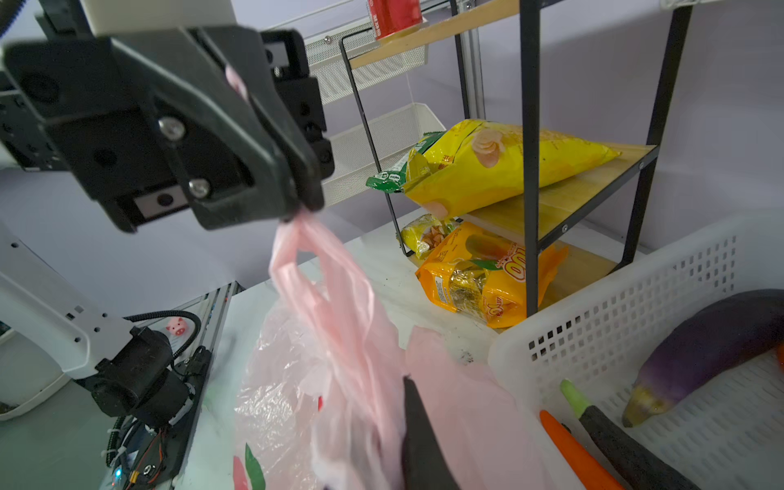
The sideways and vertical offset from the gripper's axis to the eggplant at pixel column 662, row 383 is 25.7 cm right and 14.0 cm down.
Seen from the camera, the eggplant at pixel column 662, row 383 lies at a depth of 25.3 cm.
